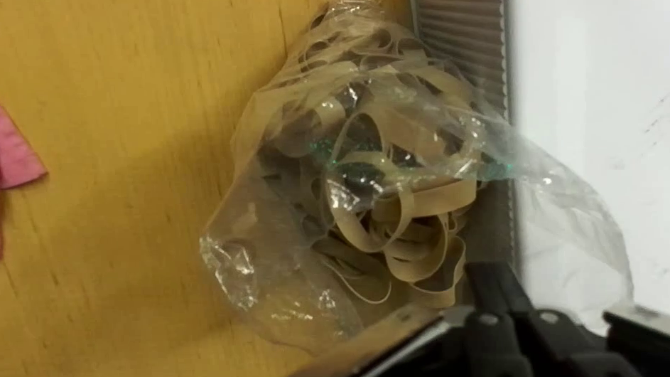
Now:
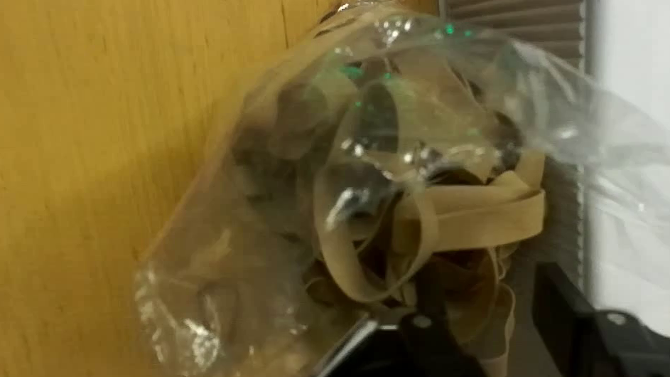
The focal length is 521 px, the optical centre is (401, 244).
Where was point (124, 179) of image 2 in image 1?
[157, 158]
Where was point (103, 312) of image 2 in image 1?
[145, 266]
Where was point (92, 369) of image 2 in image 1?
[139, 312]
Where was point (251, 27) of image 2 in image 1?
[254, 28]
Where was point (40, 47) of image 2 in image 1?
[83, 52]
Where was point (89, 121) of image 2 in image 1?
[126, 111]
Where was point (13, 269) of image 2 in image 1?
[72, 233]
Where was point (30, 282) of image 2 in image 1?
[86, 243]
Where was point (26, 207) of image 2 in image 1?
[79, 183]
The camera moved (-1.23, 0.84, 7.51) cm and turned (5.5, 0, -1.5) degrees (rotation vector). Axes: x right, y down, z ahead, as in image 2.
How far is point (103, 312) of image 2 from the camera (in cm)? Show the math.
In image 1: (145, 266)
Lens distortion: small
With the camera's turn undone = (145, 266) rotated by (-5.5, 0, 1.5) degrees = (142, 310)
Parallax in x = 142 - 103 = 39 px
Pixels from centre = 142 - 401 = -259 px
Depth = (focal length · move right - pixels from centre · move ahead) / parallax = (521 · (-1.23) - (-259) · 7.51) / 39 = (-640.83 - (-1945.09)) / 39 = 1304.26 / 39 = 33.4 cm
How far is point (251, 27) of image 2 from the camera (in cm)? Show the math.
In image 1: (254, 28)
Lens distortion: small
With the camera's turn undone = (254, 28) rotated by (-5.5, 0, 1.5) degrees = (264, 81)
Parallax in y = 81 - 27 = 54 px
Pixels from centre = 81 - 244 = -163 px
Depth = (focal length · move down - pixels from centre · move ahead) / parallax = (521 · 0.84 - (-163) · 7.51) / 54 = (437.64 - (-1224.13)) / 54 = 1661.77 / 54 = 30.8 cm
